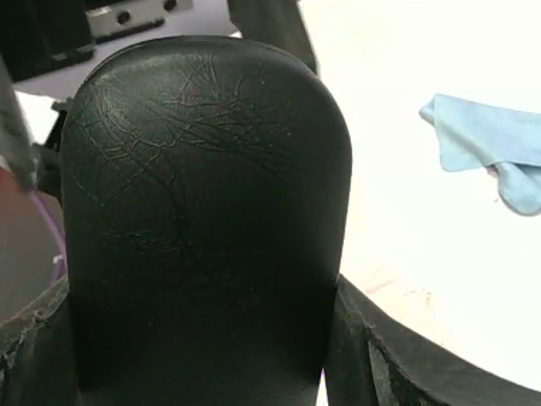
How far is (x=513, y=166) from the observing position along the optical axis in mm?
412

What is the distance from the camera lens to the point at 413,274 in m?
0.411

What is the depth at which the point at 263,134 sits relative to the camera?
0.103m

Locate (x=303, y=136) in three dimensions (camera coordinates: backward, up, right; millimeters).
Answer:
(-106, 12, 6)

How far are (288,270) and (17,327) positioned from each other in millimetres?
53

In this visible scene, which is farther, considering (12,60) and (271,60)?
(12,60)

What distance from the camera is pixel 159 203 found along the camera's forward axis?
10.2 cm

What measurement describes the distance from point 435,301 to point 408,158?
131mm

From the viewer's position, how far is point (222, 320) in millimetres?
109

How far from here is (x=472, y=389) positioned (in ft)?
0.240

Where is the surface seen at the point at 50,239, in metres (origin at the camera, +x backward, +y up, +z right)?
(-0.615, -0.041, -0.250)

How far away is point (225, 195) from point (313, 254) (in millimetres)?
23

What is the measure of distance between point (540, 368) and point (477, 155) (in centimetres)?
16.7

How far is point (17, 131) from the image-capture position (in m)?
0.150

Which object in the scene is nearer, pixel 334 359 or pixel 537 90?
pixel 334 359

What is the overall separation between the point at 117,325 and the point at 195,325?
0.64 inches

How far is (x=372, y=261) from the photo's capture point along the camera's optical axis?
43.2 cm

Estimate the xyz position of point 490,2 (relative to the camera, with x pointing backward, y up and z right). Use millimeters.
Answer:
(-526, 184, 201)

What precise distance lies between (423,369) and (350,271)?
0.355 m

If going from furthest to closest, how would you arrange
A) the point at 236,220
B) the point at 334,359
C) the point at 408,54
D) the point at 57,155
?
the point at 408,54
the point at 57,155
the point at 334,359
the point at 236,220

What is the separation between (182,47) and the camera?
103 millimetres

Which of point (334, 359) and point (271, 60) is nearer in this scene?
point (271, 60)

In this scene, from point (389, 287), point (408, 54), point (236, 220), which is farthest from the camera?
point (408, 54)
